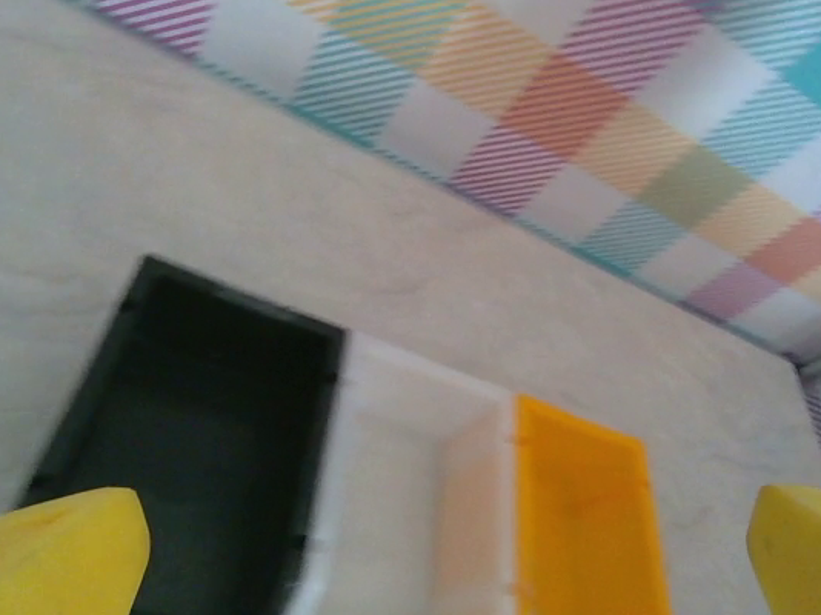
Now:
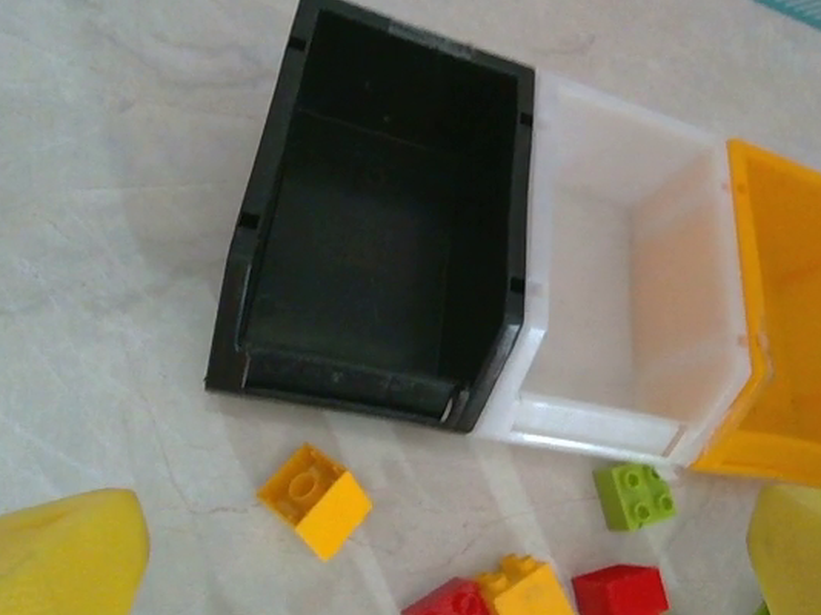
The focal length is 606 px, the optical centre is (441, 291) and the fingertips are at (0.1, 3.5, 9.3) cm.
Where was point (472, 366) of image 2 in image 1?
out of view
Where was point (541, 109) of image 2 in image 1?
[348, 368]
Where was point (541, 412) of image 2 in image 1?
out of view
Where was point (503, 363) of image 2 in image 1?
out of view
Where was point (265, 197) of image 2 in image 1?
[64, 458]
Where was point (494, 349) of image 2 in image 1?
[270, 605]
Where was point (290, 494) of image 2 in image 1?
out of view
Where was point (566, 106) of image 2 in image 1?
[372, 365]
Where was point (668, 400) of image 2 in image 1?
out of view
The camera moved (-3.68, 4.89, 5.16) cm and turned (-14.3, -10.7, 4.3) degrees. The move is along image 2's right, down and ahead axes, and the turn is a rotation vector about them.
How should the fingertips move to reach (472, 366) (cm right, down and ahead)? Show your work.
Same point in image 1: out of view, so can't triangulate
Depth by eye ≈ 27.3 cm
Right of the camera = (x - centre x) × depth / focal length = (472 - 441) × 27.3 / 606 = 1.4 cm
Down from the camera = (y - centre y) × depth / focal length = (366 - 291) × 27.3 / 606 = 3.4 cm
From the fingertips = (right, down, depth) - fingertips = (1.4, 3.4, 27.3) - (0.1, 3.5, 9.3) = (1.3, -0.1, 18.0) cm
Would closing now pinch that exact spot? no
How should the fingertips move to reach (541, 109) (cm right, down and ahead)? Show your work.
Same point in image 1: (348, 368)
Lens distortion: small
Without the rotation = (348, 368) rotated by (14.3, 10.7, -4.3) degrees = (463, 218)
Parallax in y = 218 - 109 = 109 px
Pixels from centre = 218 - 291 = -73 px
Depth = (focal length × move down - pixels from centre × move ahead) / parallax = (606 × 4.89 - (-73) × 5.16) / 109 = (2963.34 - (-376.68)) / 109 = 3340.02 / 109 = 30.6 cm
Right of the camera = (x - centre x) × depth / focal length = (541 - 441) × 30.6 / 606 = 5.0 cm
Down from the camera = (y - centre y) × depth / focal length = (109 - 291) × 30.6 / 606 = -9.2 cm
From the fingertips = (right, down, depth) - fingertips = (5.0, -9.2, 30.6) - (0.1, 3.5, 9.3) = (4.9, -12.7, 21.3) cm
Would closing now pinch that exact spot? no
